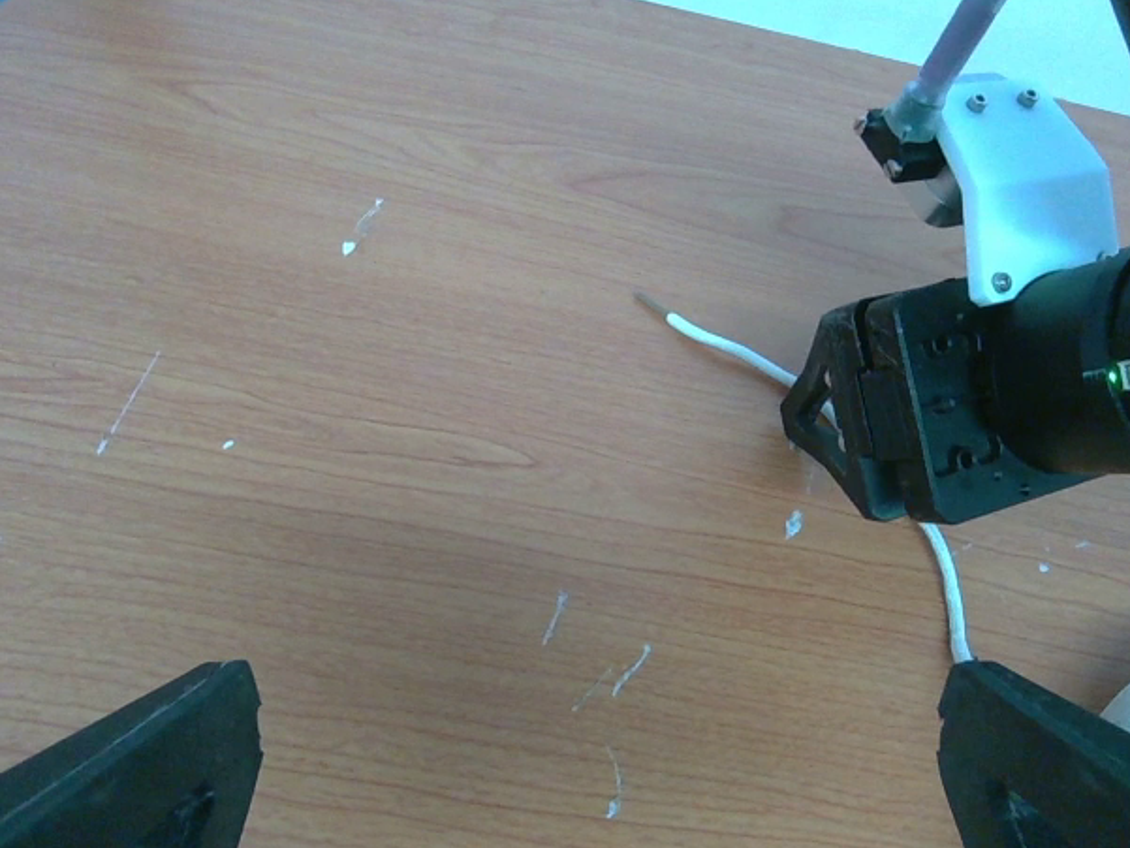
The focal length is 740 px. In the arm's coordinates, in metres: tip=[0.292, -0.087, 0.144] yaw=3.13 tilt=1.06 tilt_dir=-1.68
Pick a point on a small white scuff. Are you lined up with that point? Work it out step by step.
Small white scuff: pixel (636, 666)
Spot straight below the gripper: (516, 844)
Offset right in the picture ≈ 0.035 m
Offset up in the picture ≈ 0.052 m
Picture right, in the arm's axes = (cos(yaw), sin(yaw)) = (cos(3.13), sin(3.13)) = (-1.000, 0.012)
Picture up, in the arm's axes = (-sin(yaw), cos(yaw)) = (-0.012, -1.000)
Move = offset right · picture right + offset up · picture up = 0.035 · (-1.000, 0.012) + 0.052 · (-0.012, -1.000) = (-0.036, -0.052) m
Goal = tip + move = (0.292, -0.087) + (-0.036, -0.052) = (0.256, -0.139) m
Distance to move = √((-0.036)² + (-0.052)²) = 0.063 m
Lined up (within 0.02 m)? 0.063 ≥ 0.02, so no
